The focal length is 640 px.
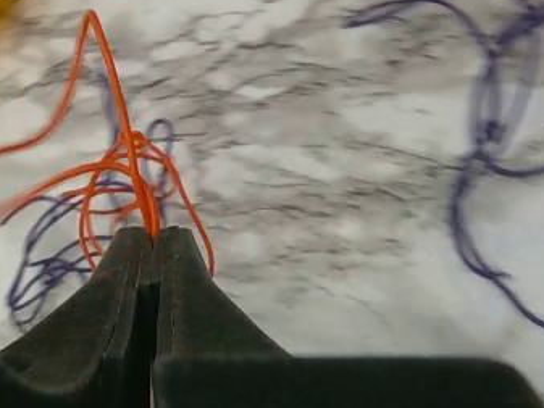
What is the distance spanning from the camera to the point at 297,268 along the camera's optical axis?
0.246 meters

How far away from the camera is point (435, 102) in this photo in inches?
9.29

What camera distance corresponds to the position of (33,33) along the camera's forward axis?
1.046 ft

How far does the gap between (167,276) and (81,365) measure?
0.037 metres

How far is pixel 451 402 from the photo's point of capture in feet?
0.112

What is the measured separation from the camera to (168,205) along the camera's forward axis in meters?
0.271

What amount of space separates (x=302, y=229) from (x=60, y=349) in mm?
174

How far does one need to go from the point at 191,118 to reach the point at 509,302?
0.142 meters

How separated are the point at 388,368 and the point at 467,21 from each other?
0.733 feet

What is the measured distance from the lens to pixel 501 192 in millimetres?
224

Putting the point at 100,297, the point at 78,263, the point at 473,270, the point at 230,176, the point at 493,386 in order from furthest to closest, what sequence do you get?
the point at 78,263 → the point at 230,176 → the point at 473,270 → the point at 100,297 → the point at 493,386

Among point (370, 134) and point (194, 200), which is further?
point (194, 200)

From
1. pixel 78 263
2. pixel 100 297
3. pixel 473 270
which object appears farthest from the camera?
pixel 78 263

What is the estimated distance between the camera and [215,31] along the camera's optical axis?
276 mm

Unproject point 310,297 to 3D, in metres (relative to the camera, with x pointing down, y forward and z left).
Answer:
(0.034, 0.243, -0.014)

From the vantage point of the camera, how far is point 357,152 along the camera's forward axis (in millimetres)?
244

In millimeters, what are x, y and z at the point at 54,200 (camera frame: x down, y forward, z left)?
(-1, 296, 105)

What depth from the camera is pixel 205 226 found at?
263 mm

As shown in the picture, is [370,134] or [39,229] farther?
[39,229]

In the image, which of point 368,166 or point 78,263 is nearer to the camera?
point 368,166

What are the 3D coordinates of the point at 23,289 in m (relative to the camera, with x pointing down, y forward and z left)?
(0.041, 0.295, 0.119)

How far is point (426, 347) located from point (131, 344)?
163mm

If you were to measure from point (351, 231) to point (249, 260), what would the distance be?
0.138 feet
